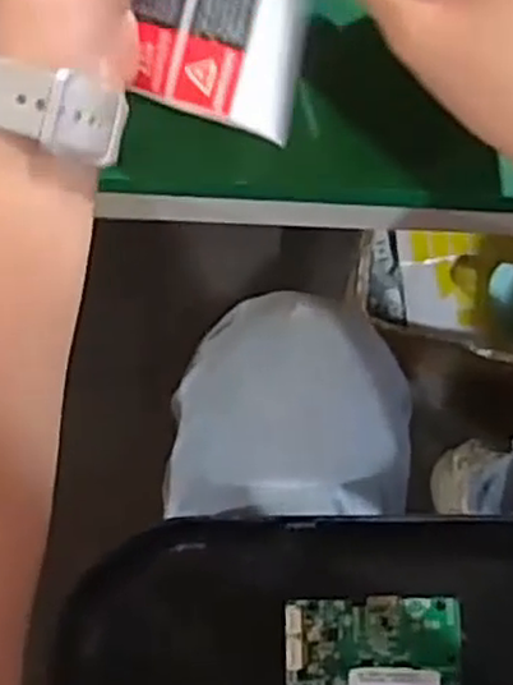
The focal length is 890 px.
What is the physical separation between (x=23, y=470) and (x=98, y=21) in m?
0.151

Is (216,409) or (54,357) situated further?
(216,409)

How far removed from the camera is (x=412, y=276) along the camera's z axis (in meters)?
1.107

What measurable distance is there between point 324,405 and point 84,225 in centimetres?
24.5

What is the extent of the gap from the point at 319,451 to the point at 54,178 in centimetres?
27.6

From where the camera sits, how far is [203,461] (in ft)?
1.703

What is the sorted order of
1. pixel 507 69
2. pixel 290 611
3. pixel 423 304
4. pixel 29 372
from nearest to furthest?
pixel 507 69, pixel 29 372, pixel 290 611, pixel 423 304

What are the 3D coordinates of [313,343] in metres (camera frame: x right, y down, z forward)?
(0.033, 0.000, 0.522)

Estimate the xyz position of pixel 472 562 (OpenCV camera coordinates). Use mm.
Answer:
(126, 128, 519)

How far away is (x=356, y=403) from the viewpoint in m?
0.522

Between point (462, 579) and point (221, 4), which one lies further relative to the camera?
point (462, 579)

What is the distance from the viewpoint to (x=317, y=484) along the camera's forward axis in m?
0.505

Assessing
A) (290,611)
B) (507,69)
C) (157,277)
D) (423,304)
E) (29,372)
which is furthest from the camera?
(157,277)

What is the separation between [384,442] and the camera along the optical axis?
530 millimetres

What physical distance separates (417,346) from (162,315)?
1.224 feet

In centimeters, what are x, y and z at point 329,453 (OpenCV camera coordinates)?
(4.2, 6.3, 50.9)

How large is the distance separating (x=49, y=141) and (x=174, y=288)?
3.292 ft

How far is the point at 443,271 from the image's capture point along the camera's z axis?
1.105m

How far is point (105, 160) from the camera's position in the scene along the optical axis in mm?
286

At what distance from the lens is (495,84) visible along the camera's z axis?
0.883 feet

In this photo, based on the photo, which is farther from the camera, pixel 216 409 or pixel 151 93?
pixel 216 409

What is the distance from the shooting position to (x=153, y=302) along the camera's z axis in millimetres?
1276

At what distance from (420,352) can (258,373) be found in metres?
0.655
